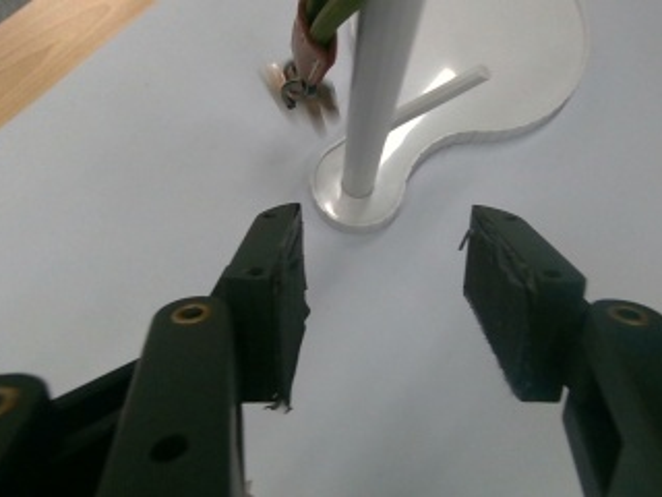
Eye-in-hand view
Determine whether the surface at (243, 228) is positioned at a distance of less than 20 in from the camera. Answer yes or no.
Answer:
yes
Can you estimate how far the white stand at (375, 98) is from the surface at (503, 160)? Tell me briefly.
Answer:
That's roughly 6.2 in.
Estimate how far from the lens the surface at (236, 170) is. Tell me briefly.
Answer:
The surface at (236, 170) sits about 11.4 in away.
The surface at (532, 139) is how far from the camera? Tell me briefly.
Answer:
I'd say 11.8 in.
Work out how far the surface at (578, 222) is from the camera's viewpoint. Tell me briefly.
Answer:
Maybe 11.3 in.
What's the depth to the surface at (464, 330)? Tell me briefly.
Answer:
10.6 in or so.
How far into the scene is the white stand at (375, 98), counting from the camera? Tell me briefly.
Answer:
Approximately 6.8 in.
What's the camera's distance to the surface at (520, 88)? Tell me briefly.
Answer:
11.5 in.
